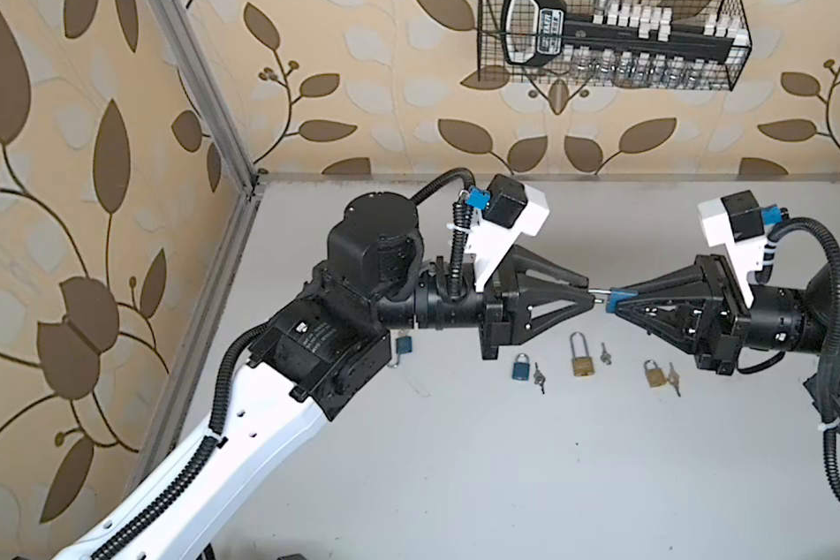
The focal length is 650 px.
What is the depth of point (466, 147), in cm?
121.1
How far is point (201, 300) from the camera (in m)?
1.122
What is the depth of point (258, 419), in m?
0.452
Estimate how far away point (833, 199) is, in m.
1.226
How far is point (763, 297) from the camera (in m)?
0.561
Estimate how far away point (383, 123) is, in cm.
117.5
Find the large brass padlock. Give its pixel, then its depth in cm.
(583, 365), 97.2 cm
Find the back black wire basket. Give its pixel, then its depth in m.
(595, 12), 0.832 m
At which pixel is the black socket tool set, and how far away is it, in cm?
(620, 41), 84.7 cm
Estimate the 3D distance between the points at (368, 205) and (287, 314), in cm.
10.5
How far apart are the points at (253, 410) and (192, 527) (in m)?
0.080
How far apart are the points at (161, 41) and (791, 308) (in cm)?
98.0
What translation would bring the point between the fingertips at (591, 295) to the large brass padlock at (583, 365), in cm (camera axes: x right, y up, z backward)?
3.3, -13.5, -39.0
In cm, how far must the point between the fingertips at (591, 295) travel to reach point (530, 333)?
6.6
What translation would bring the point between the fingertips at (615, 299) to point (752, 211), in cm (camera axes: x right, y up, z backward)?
9.9, 7.5, 6.5
